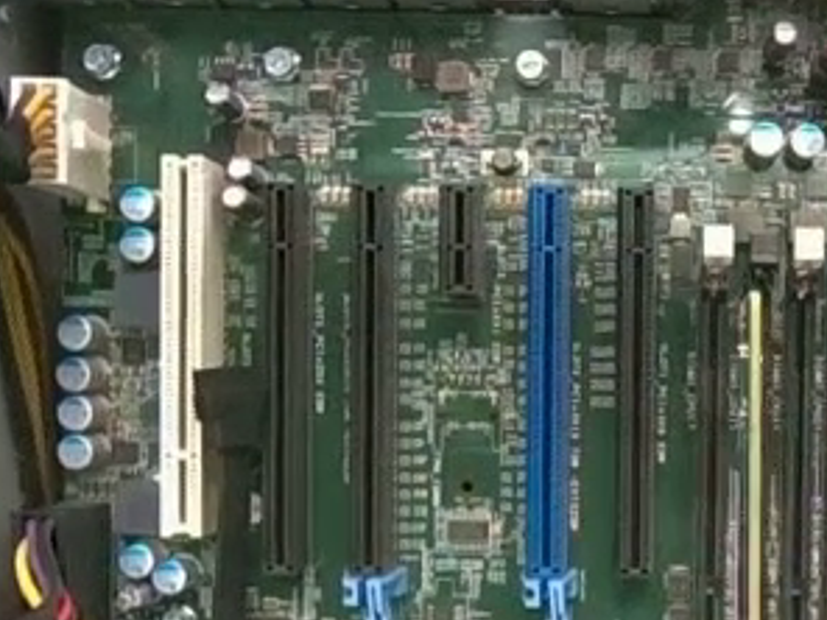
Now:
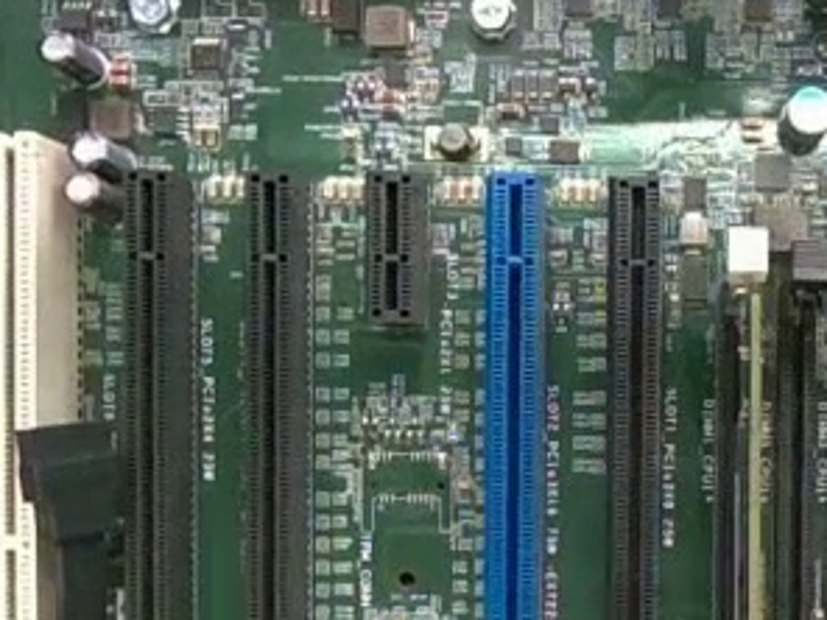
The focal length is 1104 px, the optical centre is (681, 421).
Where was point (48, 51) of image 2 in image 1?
[210, 96]
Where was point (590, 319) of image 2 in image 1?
[604, 293]
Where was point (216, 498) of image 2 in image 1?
[326, 425]
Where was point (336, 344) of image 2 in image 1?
[415, 311]
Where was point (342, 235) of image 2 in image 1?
[419, 231]
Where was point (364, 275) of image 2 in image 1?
[438, 259]
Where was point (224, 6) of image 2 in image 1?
[333, 62]
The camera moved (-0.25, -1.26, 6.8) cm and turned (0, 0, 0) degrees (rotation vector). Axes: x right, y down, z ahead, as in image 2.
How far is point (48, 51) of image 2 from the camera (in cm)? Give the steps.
Match in image 1: (210, 96)
Lens distortion: too large to triangulate
Estimated depth ≈ 17.9 cm
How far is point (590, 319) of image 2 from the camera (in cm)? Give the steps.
Match in image 1: (604, 293)
Lens distortion: small
With the camera's turn undone = (604, 293) rotated by (0, 0, 0) degrees = (604, 293)
Disparity in y = 293 − 319 = -26 px
Pixels from centre = 293 − 421 = -128 px
Depth = (focal length × move down − pixels from centre × move ahead) ÷ disparity = (1104 × (-1.26) − (-128) × 6.8) ÷ (-26) = (-1391.04 − (-870.4)) ÷ (-26) = -520.64 ÷ (-26) = 20.0 cm
